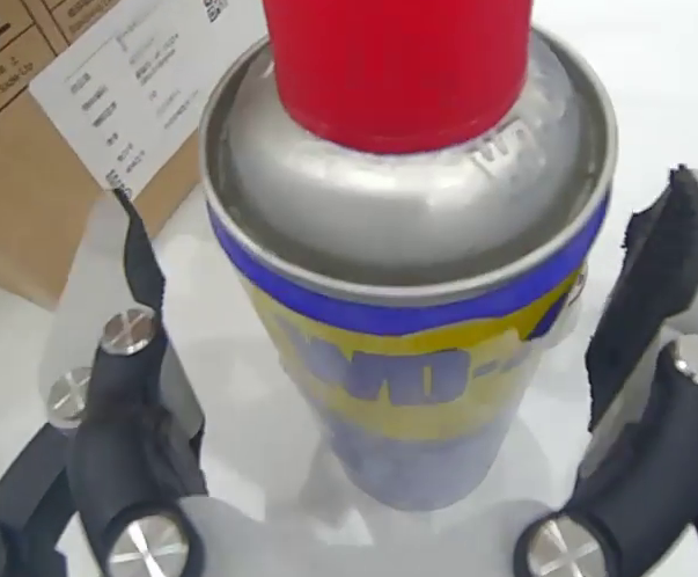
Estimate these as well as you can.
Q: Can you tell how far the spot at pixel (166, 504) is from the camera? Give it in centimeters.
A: Approx. 7.1 cm
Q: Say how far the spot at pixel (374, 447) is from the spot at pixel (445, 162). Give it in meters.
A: Approx. 0.082 m
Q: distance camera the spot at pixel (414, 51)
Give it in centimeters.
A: Approx. 6.0 cm
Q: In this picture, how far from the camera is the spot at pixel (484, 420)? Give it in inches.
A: Approx. 4.9 in
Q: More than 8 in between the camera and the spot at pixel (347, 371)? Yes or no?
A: No
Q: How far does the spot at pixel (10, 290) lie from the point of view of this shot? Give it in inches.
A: Approx. 10.3 in
